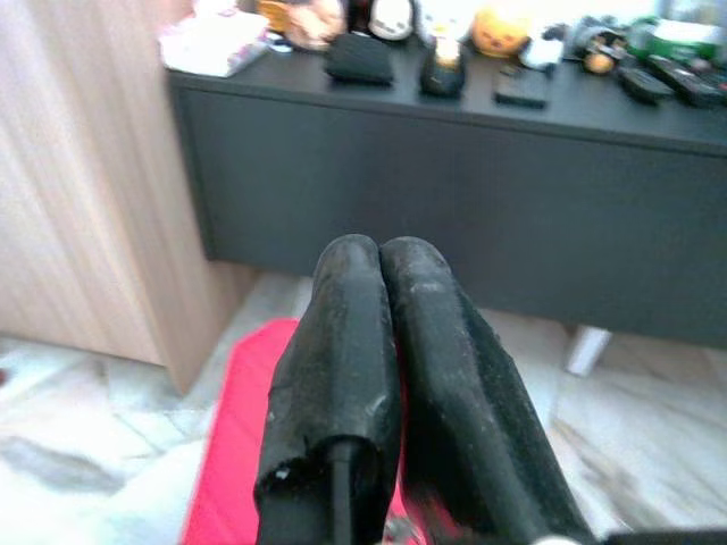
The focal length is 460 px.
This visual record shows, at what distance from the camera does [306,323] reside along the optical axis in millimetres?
67

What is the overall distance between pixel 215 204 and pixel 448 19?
1.759ft

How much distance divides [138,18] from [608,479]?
105.9 centimetres

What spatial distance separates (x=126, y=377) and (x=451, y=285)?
1.019 meters

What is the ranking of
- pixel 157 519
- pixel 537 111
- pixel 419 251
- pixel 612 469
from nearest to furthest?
pixel 419 251 → pixel 537 111 → pixel 157 519 → pixel 612 469

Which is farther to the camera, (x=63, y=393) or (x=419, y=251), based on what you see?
(x=63, y=393)

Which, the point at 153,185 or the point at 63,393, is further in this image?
the point at 63,393

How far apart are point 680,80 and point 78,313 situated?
1.085 meters

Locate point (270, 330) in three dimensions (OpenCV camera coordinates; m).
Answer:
(-0.090, 0.073, 0.461)

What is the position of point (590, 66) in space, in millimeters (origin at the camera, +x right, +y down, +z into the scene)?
(406, -336, 800)

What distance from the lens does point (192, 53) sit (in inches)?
25.79

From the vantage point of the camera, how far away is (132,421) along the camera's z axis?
85.8 cm

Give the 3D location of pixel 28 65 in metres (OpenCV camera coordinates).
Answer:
(-0.371, -0.215, 0.518)

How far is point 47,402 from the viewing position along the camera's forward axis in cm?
88.1

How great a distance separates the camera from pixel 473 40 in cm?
87.1

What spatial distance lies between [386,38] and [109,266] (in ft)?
2.084

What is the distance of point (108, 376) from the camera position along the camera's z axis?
0.934m

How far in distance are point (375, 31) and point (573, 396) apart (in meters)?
0.839

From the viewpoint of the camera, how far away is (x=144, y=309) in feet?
2.472

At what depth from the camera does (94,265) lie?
0.710 meters

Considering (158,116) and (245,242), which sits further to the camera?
(245,242)

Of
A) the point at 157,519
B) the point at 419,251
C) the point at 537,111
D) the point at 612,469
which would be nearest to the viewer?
the point at 419,251

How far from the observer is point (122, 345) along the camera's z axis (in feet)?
2.751
